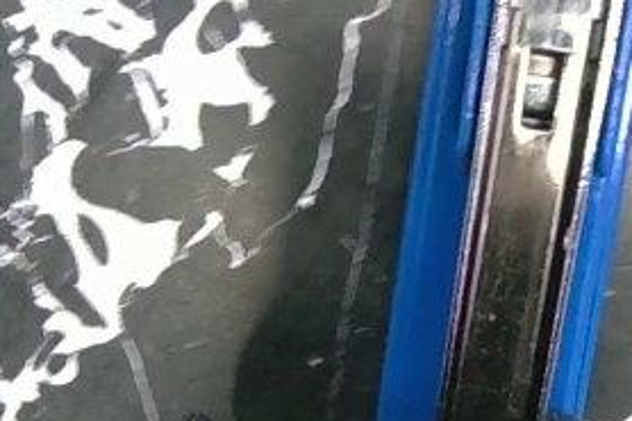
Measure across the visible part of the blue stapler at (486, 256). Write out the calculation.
Physical size ≈ 3.3 cm
Endpoints: (400, 244), (607, 273)
Size in pixels = sqrt((607 - 400)^2 + (273 - 244)^2) = 209 px
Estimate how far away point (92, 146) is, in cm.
15.2
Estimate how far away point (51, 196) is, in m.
0.155
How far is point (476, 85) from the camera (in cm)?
12.2
